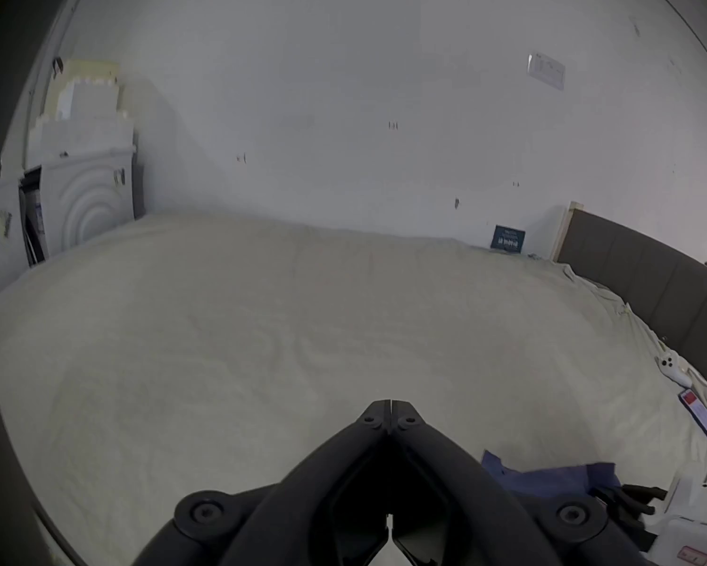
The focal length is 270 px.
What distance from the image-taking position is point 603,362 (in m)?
0.398

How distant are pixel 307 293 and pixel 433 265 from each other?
426mm

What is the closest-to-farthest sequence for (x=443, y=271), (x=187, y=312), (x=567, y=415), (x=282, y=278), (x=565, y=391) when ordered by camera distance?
1. (x=567, y=415)
2. (x=565, y=391)
3. (x=187, y=312)
4. (x=282, y=278)
5. (x=443, y=271)

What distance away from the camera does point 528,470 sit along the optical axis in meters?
0.227

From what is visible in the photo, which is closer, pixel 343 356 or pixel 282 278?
pixel 343 356

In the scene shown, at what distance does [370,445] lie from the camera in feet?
0.248

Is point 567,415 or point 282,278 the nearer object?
point 567,415

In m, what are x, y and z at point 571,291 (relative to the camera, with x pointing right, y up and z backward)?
(0.753, -0.028, -0.718)

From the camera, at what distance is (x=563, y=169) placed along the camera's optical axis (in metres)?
0.973

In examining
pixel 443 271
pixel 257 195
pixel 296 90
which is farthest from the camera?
pixel 257 195

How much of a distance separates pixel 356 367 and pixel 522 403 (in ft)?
0.875

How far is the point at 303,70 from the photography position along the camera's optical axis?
2.933 ft

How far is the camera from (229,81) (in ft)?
2.997

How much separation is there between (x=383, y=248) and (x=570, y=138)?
44.75 inches

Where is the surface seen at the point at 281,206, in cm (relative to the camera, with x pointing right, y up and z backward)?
(-33.0, 34.1, -115.5)

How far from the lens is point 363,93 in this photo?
0.932 meters

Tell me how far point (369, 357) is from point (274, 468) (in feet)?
0.719

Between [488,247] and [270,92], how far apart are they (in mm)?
1245

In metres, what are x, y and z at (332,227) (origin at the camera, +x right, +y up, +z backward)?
(-0.096, 0.248, -1.183)

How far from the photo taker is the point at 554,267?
944mm

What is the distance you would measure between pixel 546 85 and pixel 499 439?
57.30 inches

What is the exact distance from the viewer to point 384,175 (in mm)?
1079

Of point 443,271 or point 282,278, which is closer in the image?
point 282,278
